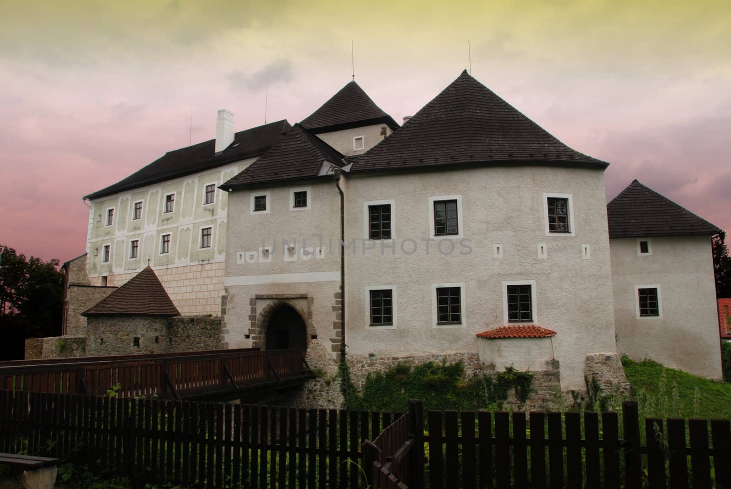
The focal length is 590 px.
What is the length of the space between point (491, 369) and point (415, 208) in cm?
549

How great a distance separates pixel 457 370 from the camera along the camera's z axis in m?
17.2

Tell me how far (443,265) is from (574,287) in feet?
12.9

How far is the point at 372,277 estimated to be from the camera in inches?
734

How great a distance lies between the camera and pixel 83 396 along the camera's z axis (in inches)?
306

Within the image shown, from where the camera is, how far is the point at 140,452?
743 centimetres

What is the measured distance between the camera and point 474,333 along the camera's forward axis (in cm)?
1753

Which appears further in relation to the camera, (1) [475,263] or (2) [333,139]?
(2) [333,139]

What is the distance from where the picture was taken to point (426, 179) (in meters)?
18.8

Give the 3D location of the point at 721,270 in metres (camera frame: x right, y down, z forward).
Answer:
(28.68, 2.06, 47.31)

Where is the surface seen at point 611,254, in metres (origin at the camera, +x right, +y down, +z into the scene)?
(9.01, 0.35, 21.55)

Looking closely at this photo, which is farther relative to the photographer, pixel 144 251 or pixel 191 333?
pixel 144 251

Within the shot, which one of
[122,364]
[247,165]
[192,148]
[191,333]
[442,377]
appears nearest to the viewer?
[122,364]

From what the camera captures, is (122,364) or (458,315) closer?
(122,364)

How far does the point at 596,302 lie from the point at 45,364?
14.5 meters

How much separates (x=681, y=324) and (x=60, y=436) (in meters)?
19.7

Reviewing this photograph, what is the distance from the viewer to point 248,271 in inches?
789

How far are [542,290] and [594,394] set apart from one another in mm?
3230

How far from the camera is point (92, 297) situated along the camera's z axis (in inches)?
1371

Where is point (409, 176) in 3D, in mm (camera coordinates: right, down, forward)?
(1411, -2217, 19000)

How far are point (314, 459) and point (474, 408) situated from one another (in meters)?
10.6

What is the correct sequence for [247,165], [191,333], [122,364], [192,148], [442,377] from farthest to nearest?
[192,148], [247,165], [191,333], [442,377], [122,364]

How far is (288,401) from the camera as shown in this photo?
18.1 meters
